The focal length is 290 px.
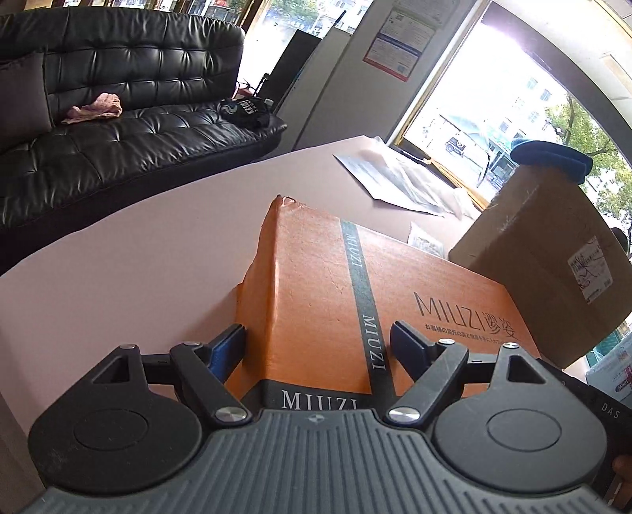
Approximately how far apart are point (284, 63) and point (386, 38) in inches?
38.19

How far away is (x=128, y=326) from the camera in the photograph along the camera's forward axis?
20.7cm

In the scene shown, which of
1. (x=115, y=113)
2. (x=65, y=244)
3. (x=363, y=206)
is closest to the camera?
(x=65, y=244)

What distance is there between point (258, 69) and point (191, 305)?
257.1 cm

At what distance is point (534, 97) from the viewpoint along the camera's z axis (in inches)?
93.05

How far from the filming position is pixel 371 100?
153.5 centimetres

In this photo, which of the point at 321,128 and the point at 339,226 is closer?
the point at 339,226

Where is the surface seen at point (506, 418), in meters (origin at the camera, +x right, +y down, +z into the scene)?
(0.045, 0.037, 0.051)

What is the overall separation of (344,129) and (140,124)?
1164 mm

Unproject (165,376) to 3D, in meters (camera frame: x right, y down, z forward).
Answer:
(-0.053, 0.041, 0.087)

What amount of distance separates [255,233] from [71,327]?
248mm

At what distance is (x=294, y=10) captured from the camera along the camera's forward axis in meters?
1.81

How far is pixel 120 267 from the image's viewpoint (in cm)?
24.0

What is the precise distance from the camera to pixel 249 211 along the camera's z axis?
1.301ft

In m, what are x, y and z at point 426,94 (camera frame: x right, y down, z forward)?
(0.723, -1.089, 1.646)

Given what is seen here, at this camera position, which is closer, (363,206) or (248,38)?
(363,206)

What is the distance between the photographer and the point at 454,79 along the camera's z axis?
108.01 inches

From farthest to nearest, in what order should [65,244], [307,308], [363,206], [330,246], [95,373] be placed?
[363,206] → [65,244] → [330,246] → [307,308] → [95,373]

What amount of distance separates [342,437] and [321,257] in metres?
0.12

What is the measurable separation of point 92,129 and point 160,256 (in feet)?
3.76

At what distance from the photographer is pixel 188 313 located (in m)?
0.25

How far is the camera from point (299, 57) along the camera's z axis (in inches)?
74.36

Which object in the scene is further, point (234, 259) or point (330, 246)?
point (234, 259)
